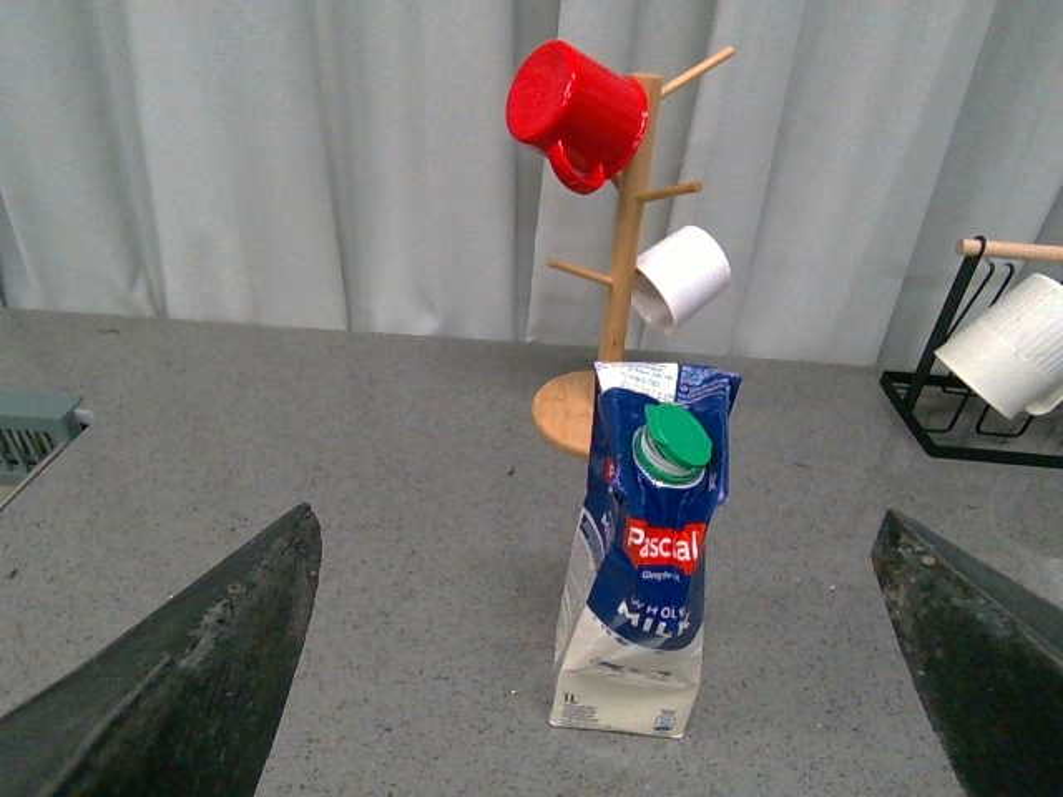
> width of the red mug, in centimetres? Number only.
9.3
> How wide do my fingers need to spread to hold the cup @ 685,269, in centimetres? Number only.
8.5
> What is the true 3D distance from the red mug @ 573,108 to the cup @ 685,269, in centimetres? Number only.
17.0
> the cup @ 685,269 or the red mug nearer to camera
red mug
